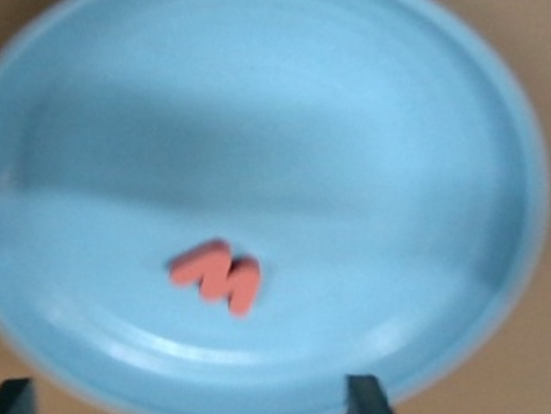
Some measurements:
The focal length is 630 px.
How far away from the viewer does the spot at pixel x=199, y=375 sit?

~27.3 centimetres

Which sits further from the lens, the spot at pixel x=5, y=367 or the spot at pixel x=28, y=214?

The spot at pixel x=5, y=367

Judging from the image, how far is the spot at pixel x=313, y=140 from the spot at pixel x=493, y=38?

~6.7 centimetres

I need to know which of the spot at pixel x=493, y=38 and the spot at pixel x=421, y=243 is farther from the camera.

The spot at pixel x=421, y=243

distance camera the spot at pixel x=313, y=140

~21.8 centimetres

How far back from the lens is the spot at pixel x=481, y=12?

~20.1 centimetres

Now find how far the spot at pixel x=421, y=243 is from the spot at pixel x=5, y=367.

~19.0 centimetres

